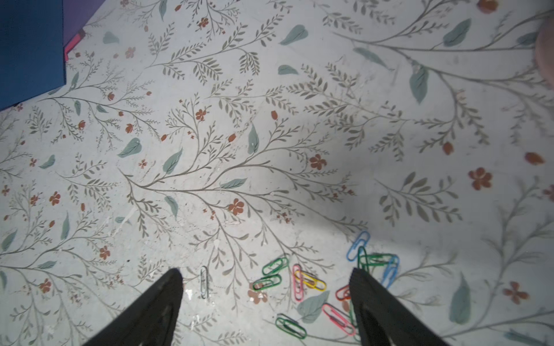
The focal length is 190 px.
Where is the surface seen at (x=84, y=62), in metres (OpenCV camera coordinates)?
(-0.258, -0.141, 0.272)

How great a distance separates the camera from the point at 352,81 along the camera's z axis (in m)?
0.190

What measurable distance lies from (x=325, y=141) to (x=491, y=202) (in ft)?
0.445

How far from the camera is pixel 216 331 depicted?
7.13 inches

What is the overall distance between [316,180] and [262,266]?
0.091 m

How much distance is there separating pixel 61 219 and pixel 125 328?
0.274 metres

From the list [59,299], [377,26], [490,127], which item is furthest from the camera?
[59,299]

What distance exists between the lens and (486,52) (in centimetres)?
17.0

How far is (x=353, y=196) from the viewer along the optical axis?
0.573ft

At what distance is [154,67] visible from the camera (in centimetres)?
24.5

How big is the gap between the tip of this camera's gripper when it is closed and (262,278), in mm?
95

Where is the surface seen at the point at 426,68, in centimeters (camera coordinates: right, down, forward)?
(14.6, -8.7, 17.8)

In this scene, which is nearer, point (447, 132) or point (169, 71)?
point (447, 132)

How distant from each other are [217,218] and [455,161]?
0.716 ft

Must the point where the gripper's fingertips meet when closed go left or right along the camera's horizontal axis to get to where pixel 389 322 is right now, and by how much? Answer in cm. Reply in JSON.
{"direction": "right", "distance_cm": 4.1}

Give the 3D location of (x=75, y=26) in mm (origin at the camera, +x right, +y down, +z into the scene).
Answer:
(-286, -198, 287)

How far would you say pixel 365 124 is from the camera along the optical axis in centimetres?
18.2

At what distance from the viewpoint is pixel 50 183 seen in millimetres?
251

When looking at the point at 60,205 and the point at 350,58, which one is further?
the point at 60,205

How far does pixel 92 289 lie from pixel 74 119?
7.96 inches

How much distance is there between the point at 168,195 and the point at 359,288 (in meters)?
0.197

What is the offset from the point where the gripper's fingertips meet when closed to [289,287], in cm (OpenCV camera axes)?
(1.8, 4.8, 7.9)

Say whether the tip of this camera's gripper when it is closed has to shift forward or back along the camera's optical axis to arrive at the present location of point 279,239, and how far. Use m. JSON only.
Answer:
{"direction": "forward", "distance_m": 0.087}

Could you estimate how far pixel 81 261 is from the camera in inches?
8.77

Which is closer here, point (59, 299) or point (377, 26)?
point (377, 26)

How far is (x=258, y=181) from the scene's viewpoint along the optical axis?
0.638 ft

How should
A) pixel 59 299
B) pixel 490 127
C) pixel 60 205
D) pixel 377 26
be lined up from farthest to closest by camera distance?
pixel 60 205, pixel 59 299, pixel 377 26, pixel 490 127
